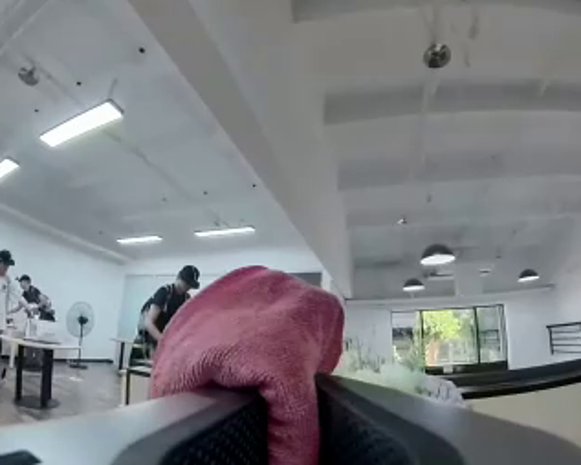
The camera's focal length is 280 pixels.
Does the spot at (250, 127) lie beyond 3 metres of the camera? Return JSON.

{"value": false}

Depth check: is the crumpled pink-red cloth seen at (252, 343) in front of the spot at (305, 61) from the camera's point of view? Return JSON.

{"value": true}

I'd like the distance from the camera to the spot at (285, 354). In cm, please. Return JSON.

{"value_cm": 9.2}

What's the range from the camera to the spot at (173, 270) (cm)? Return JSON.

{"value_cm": 592.1}

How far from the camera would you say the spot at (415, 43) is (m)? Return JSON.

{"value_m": 2.230}

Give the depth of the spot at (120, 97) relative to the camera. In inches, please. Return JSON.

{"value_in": 112.5}

